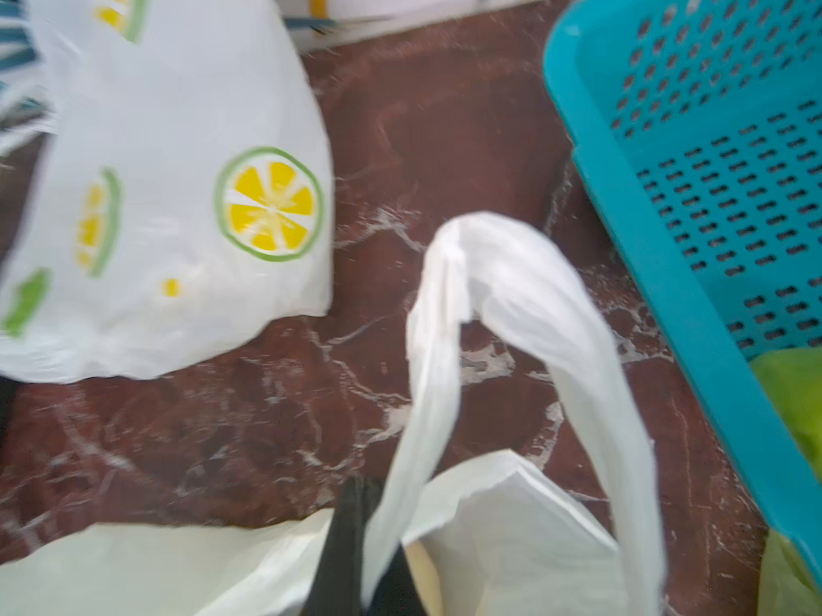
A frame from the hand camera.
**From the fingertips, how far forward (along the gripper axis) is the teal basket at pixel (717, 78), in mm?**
Roughly 178 mm ahead of the tips.

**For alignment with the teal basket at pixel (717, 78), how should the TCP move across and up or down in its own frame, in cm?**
Move the gripper 20.6 cm to the right and 9.6 cm up.

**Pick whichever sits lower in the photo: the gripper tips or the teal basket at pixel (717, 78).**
In the photo, the gripper tips appear lower than the teal basket at pixel (717, 78).

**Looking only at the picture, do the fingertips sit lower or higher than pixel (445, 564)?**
In the picture, the fingertips appear higher than pixel (445, 564).

